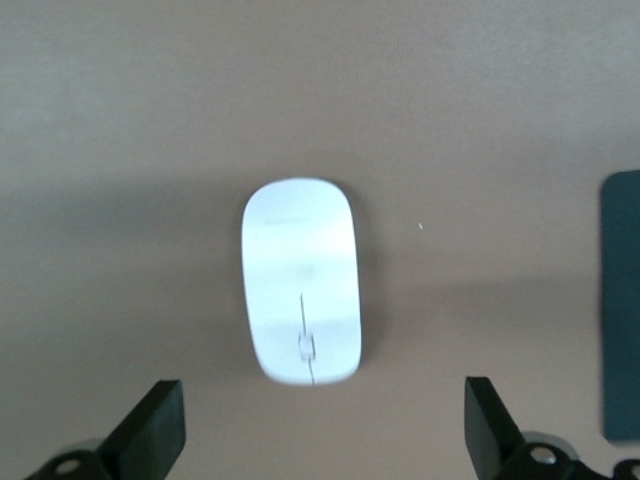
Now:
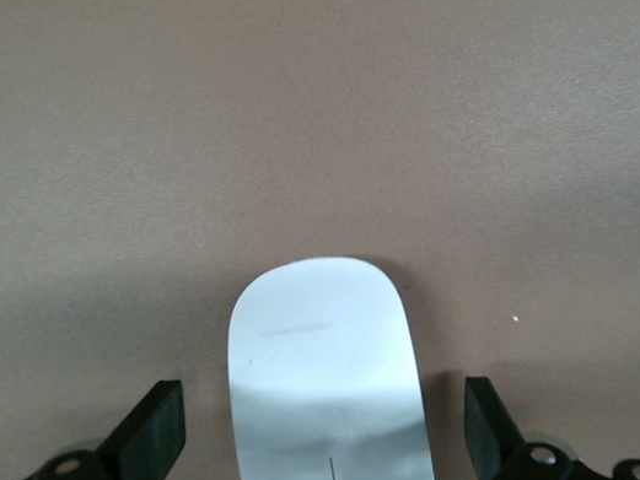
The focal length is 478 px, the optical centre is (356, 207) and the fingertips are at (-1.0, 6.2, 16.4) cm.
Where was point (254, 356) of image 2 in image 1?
[258, 235]
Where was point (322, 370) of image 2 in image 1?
[298, 246]
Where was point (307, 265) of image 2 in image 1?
[292, 183]
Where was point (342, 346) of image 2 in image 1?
[311, 233]
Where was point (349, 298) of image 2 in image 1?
[318, 204]
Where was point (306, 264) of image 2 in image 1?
[292, 182]
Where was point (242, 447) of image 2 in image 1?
[248, 285]
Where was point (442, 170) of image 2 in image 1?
[385, 128]
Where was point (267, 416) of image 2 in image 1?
[264, 270]
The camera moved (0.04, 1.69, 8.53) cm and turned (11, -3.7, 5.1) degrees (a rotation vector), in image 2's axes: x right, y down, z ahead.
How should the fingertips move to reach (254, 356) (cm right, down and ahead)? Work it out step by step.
Same point in image 1: (258, 235)
Lens distortion: small
Corrected for the turn = (258, 235) rotated by (-11, 3.7, -5.1) degrees = (294, 336)
Parallax in x = 294 - 254 = 40 px
Pixels from centre = 294 - 356 = -62 px
Depth = (focal length · move right - pixels from centre · move ahead) / parallax = (478 · 0.04 - (-62) · 8.53) / 40 = (19.12 - (-528.86)) / 40 = 547.98 / 40 = 13.7 cm
Right of the camera = (x - centre x) · depth / focal length = (254 - 356) · 13.7 / 478 = -2.9 cm
Down from the camera = (y - centre y) · depth / focal length = (356 - 207) · 13.7 / 478 = 4.3 cm
From the fingertips = (right, down, depth) - fingertips = (-2.9, 4.3, 13.7) - (-1.0, 6.2, 16.4) = (-1.9, -1.9, -2.7) cm
Is that point where the fingertips would close? no
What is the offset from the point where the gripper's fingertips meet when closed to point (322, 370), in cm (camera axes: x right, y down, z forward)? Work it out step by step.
Same point in image 1: (298, 246)
Lens distortion: small
Corrected for the turn = (298, 246) rotated by (-11, 3.7, -5.1) degrees = (336, 344)
Parallax in y = 344 - 370 = -26 px
Pixels from centre = 344 - 207 = 137 px
Depth = (focal length · move down - pixels from centre · move ahead) / parallax = (478 · 1.69 - 137 · 8.53) / (-26) = (807.82 - 1168.61) / (-26) = -360.79 / (-26) = 13.9 cm
Right of the camera = (x - centre x) · depth / focal length = (322 - 356) · 13.9 / 478 = -1.0 cm
Down from the camera = (y - centre y) · depth / focal length = (370 - 207) · 13.9 / 478 = 4.7 cm
From the fingertips = (right, down, depth) - fingertips = (-1.0, 4.7, 13.9) - (-1.0, 6.2, 16.4) = (0.0, -1.5, -2.5) cm
Is that point where the fingertips would close? maybe
